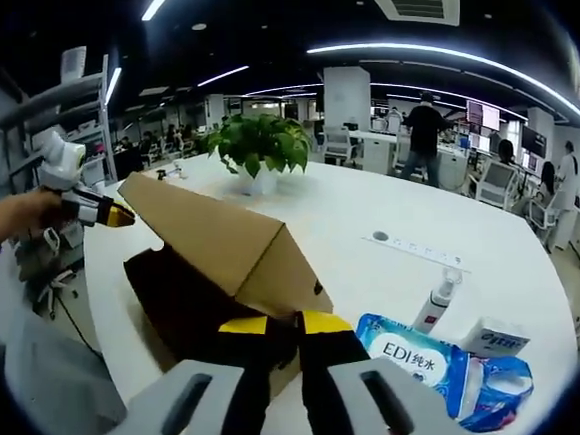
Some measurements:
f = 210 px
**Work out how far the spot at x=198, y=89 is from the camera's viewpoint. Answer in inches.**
212

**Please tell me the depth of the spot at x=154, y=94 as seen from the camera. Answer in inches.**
184

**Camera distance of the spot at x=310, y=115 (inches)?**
220

